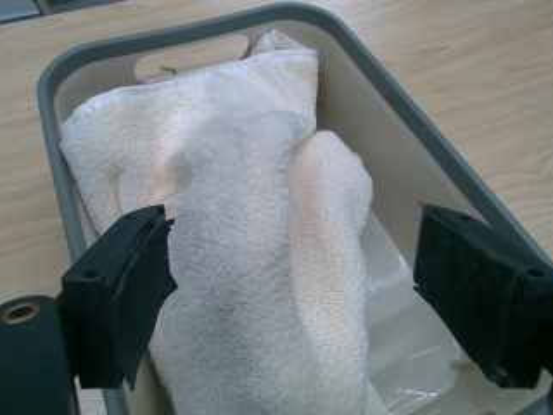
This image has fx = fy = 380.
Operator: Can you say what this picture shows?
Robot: A pale, fluffy towel lies in a light-coloured tub with a grey rim on a wood-grain surface, with black gripper fingers on both sides.
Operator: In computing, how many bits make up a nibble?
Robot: Four bits
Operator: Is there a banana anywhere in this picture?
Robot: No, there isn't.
Operator: is the spot at (538, 268) further away than 4.9in from cam
True or false?
Robot: false
Operator: Please compute the straight-line distance between the spot at (486, 282) and the towel at pixel (249, 260). Answer in a sentence.
Robot: The real-world distance between the spot at (486, 282) and the towel at pixel (249, 260) is approximately 3.0in.
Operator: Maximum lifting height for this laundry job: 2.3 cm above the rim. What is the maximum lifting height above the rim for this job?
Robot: The maximum lifting height is 2.3 cm above the rim.
Operator: depth of the spot at (470, 393)
Answer in a sentence.
Robot: As far as I can tell, the spot at (470, 393) is 8.8in from the camera.
Operator: Are the camera and the towel at pixel (249, 260) more than 4in apart? True or false?
Robot: true
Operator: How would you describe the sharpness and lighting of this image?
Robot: The image is a bit soft and grainy, with fairly even light over most of the scene.
